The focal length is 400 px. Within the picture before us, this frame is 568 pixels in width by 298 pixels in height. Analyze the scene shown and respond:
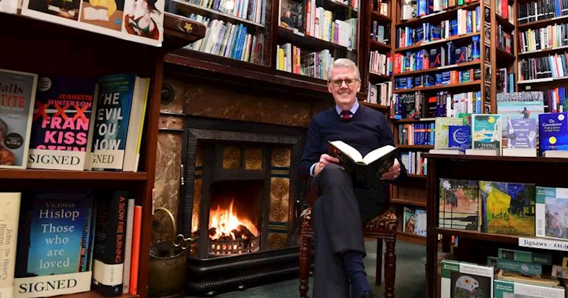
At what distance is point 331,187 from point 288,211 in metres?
1.07

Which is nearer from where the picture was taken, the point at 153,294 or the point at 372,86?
the point at 153,294

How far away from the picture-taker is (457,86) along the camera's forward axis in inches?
152

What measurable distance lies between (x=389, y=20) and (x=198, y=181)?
10.3ft

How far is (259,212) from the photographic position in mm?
2613

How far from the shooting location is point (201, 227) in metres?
2.32

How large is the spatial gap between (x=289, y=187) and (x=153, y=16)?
1795 millimetres

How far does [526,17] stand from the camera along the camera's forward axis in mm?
3942

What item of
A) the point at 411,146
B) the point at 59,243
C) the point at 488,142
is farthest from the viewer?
the point at 411,146

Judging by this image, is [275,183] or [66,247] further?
[275,183]

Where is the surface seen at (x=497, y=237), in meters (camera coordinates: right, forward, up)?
(0.96, 1.81, -0.40)

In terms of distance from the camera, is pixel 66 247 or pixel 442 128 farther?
pixel 442 128

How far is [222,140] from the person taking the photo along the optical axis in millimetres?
2358

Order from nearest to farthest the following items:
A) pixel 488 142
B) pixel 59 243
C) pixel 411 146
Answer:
pixel 59 243
pixel 488 142
pixel 411 146

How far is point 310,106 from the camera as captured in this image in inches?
109

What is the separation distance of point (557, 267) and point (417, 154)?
243 cm

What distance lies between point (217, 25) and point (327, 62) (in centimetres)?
94

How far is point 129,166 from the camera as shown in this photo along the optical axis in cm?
106

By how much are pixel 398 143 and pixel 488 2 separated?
166 centimetres

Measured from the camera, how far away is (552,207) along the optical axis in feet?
5.67

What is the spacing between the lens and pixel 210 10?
240 centimetres

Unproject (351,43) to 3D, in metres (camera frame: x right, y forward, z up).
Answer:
(0.53, 3.08, 0.83)

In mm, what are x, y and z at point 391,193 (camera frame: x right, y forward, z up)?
(1175, 4370, -473)
